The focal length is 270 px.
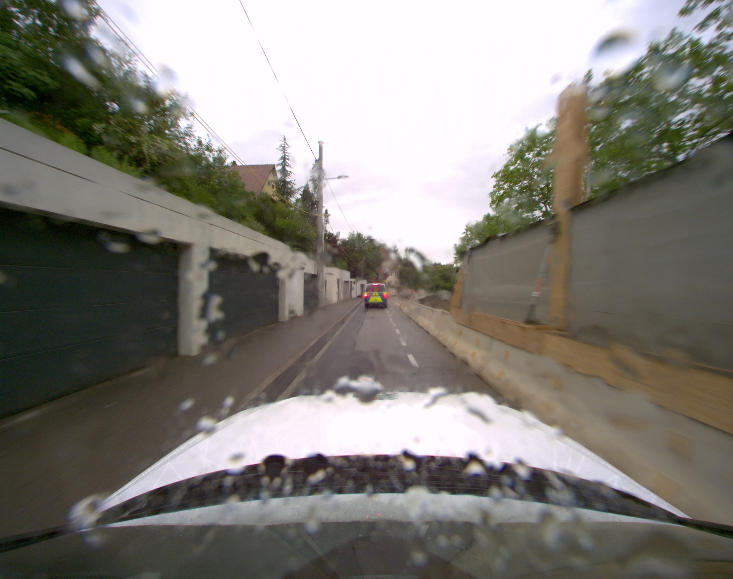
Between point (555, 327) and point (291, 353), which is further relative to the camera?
point (291, 353)

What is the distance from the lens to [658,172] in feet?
7.87

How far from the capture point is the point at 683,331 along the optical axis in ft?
7.12

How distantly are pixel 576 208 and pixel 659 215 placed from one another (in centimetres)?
103

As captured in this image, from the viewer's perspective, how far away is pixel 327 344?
731cm

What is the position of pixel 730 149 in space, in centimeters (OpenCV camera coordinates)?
(251, -96, 192)

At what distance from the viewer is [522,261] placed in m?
4.63

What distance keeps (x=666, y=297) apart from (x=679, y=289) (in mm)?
117

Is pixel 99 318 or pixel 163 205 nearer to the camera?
pixel 99 318

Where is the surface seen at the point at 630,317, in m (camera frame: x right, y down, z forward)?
(2.49, 0.28, 2.64)

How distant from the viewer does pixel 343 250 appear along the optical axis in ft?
130

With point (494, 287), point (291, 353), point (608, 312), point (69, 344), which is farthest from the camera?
point (291, 353)

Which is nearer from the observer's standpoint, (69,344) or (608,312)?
(608,312)

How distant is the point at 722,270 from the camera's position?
1947 mm

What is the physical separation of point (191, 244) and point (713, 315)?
7.16 m

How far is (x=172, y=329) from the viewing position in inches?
212

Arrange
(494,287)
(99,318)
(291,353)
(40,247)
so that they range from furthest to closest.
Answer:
(291,353)
(494,287)
(99,318)
(40,247)

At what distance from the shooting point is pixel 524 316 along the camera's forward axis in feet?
12.2

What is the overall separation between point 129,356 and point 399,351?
16.7 feet

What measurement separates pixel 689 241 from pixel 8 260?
6.35 meters

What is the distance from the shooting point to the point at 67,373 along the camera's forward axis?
139 inches

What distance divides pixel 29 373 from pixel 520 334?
19.7 ft

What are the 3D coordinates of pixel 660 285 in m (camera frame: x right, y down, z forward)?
(2.49, -0.02, 2.37)
